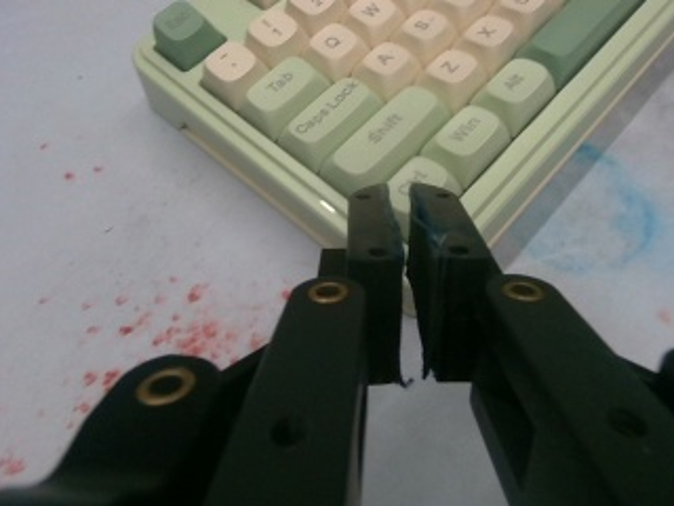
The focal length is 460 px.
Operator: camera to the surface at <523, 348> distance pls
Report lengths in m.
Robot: 0.063 m
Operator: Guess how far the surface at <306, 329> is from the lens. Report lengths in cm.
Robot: 7.0 cm
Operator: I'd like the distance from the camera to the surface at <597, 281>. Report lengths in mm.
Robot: 130 mm
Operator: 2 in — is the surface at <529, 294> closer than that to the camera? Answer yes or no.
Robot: no
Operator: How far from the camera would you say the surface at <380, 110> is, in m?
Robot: 0.141 m
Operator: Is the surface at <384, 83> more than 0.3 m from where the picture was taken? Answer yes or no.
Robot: no
